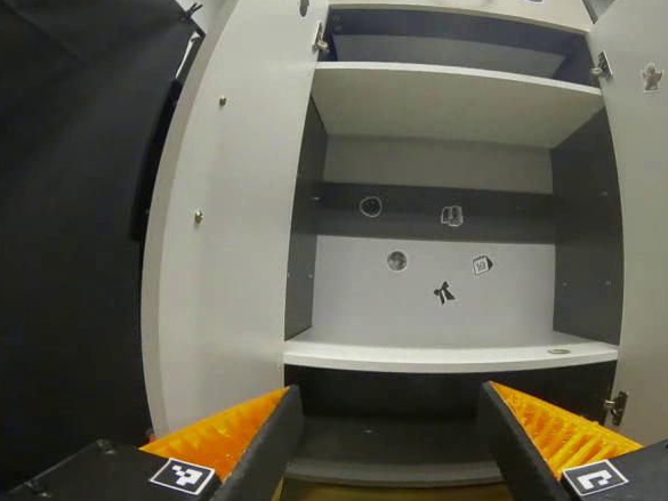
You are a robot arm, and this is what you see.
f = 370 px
Question: Tell me if point (538, 314) is beyond 100 cm from the camera. (yes/no)
Answer: no

Question: Say which is nearer to the lens: point (659, 341) or point (571, 129).
Answer: point (659, 341)

Question: Work out how far point (222, 426) is from the camera's viewpoint. Report lengths in centimeters. A rough figure will do. Leave out the unit.
Answer: 12

Question: How much is the distance from point (373, 158) to point (538, 314), in centimeters? A rough figure will do. Leave out the unit.
Answer: 51

Question: Report the point-to-point distance between point (571, 129) and point (230, 446). Report lengths in centimeters. A rough figure will do. Leave out the unit.
Answer: 74

Question: What is the distance between the camera and point (230, 446), in centimeters? A rough figure will do. Leave out the unit.
Answer: 10

Question: From this vantage point, how far off is point (373, 158), in centimeters? A rough figure will do. Leave out the unit.
Answer: 72

Question: What's the straight distance from point (659, 341) over to point (222, 426), in centimeters? A rough figure will do. Leave out the unit.
Answer: 45

